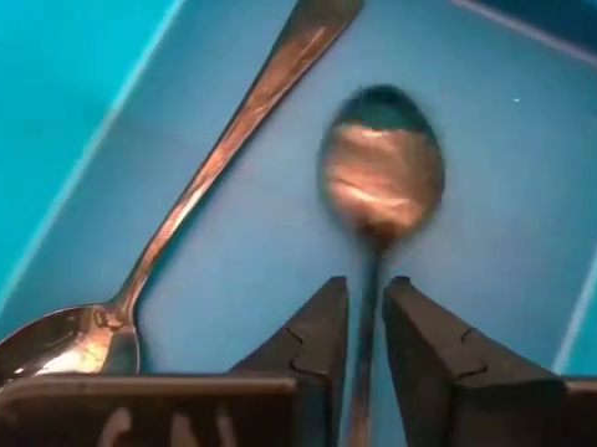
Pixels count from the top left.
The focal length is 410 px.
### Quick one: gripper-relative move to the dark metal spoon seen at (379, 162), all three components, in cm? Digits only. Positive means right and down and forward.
[0.5, -3.1, 2.5]

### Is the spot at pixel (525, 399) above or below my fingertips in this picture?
below

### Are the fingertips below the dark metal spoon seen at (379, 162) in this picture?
yes

